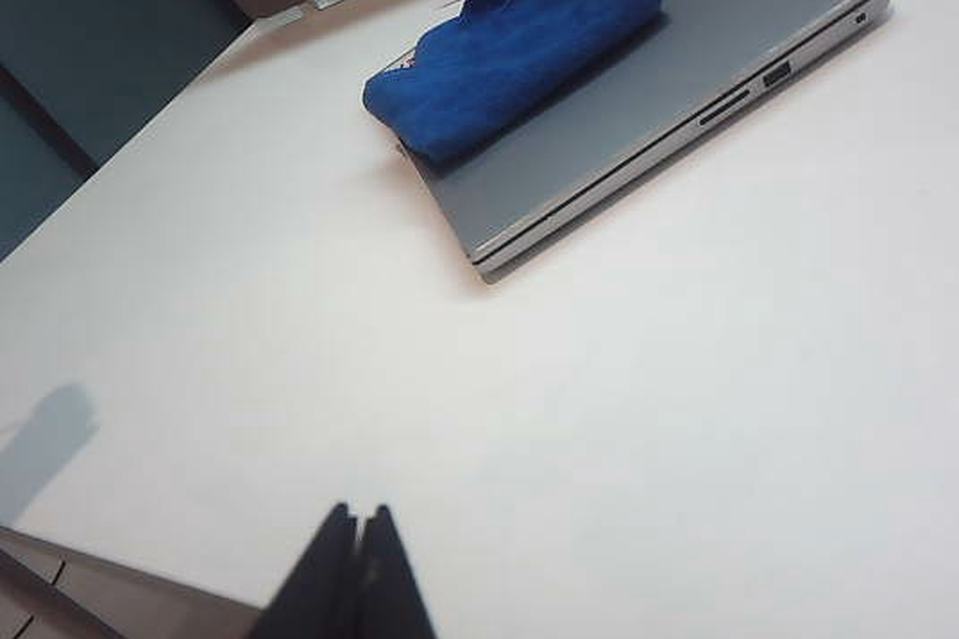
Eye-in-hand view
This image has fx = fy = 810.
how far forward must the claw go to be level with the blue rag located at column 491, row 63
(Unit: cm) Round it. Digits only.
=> 40
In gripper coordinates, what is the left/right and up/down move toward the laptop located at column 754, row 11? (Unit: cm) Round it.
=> right: 15 and down: 4
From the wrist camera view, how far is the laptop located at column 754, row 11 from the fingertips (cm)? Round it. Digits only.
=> 37
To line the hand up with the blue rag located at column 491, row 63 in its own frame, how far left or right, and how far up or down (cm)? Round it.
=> right: 3 and down: 9
